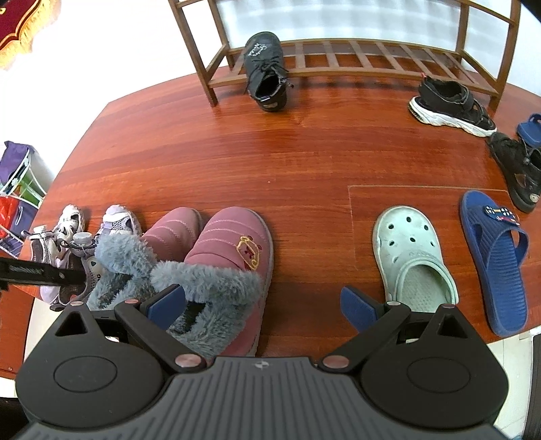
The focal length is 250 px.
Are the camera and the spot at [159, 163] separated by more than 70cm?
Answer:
No
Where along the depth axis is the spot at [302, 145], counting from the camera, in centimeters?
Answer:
38.4cm
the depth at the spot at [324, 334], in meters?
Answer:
0.237m
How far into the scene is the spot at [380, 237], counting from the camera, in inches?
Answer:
9.9in
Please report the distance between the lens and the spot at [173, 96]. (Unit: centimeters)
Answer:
58.4cm
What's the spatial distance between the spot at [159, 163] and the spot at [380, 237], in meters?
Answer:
0.396m
